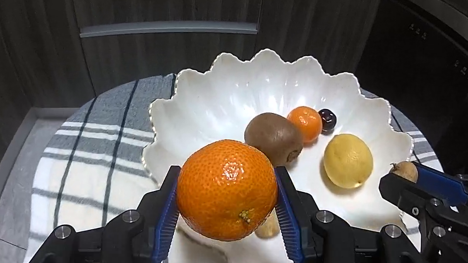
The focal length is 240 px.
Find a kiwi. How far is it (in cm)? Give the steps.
Position in the image: (269, 132)
Opposite edges: (252, 119), (297, 156)
Span in pixels = √((297 - 252)² + (156 - 119)²) = 58 px
Actual span ≈ 6.0 cm
Distance from the camera = focal length × actual span / span in pixels = 240 × 6.0 / 58 = 24.8 cm
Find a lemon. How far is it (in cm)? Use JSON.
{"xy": [349, 163], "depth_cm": 20.9}
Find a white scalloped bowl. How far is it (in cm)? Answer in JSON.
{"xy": [211, 105], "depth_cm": 28.9}
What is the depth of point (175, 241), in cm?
19.2
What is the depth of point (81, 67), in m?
0.729
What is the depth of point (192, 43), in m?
0.725
